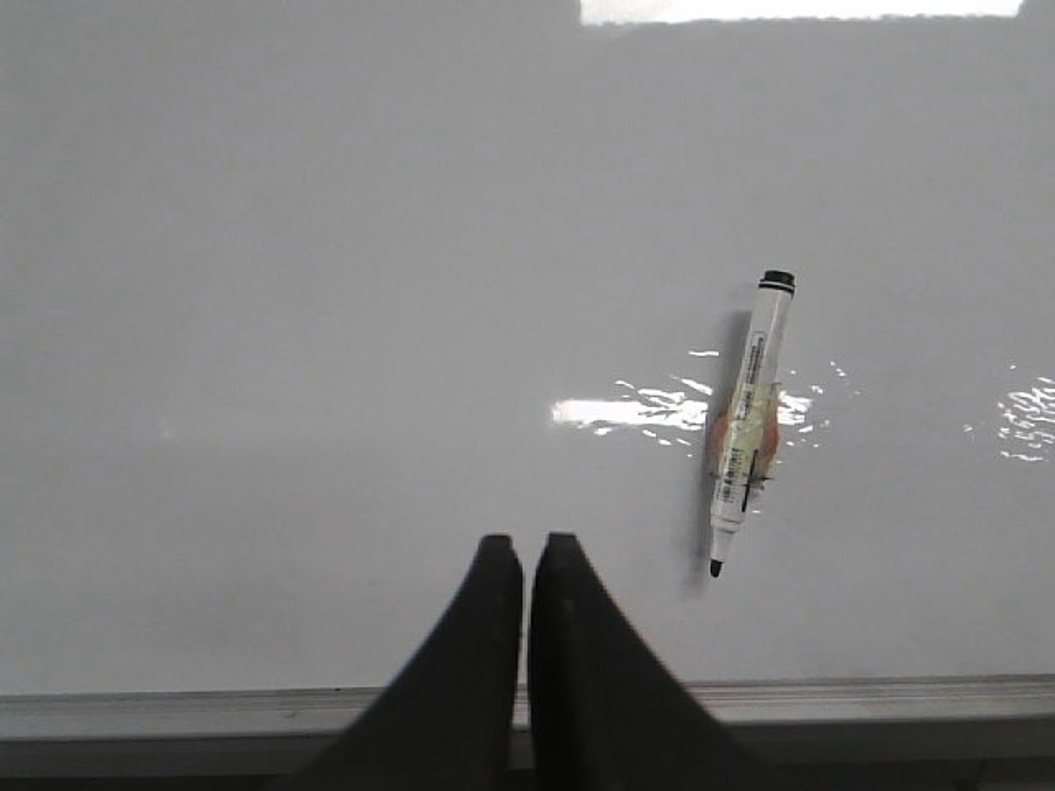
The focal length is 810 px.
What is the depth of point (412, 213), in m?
0.387
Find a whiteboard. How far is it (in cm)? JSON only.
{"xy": [327, 246], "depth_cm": 38.4}
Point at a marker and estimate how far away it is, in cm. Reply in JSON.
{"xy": [742, 462], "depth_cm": 35.6}
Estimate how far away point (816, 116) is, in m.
0.398
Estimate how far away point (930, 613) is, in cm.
37.3
